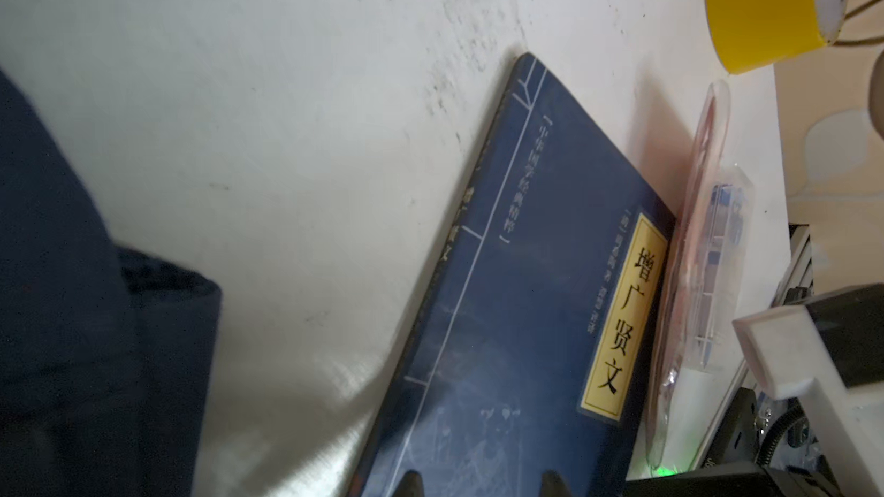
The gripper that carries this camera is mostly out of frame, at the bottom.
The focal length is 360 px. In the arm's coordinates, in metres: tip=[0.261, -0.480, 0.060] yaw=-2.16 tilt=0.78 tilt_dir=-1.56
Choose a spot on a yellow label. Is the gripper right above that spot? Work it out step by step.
Yellow label: pixel (624, 323)
Where the gripper would land: (432, 449)
Error right in the picture: about 0.105 m
Error up in the picture: about 0.028 m
Picture right, in the arm's axes = (cos(yaw), sin(yaw)) = (cos(-2.16), sin(-2.16)) = (-0.556, -0.831)
Picture up, in the arm's axes = (-sin(yaw), cos(yaw)) = (0.831, -0.556)
Move = error right * picture right + error up * picture up = 0.105 * (-0.556, -0.831) + 0.028 * (0.831, -0.556) = (-0.035, -0.103) m
Target = tip + move = (0.261, -0.480) + (-0.035, -0.103) = (0.226, -0.583) m
Length of the move = sqrt((-0.035)^2 + (-0.103)^2) = 0.109 m
Lined up (within 0.02 m)? 0.109 >= 0.02, so no
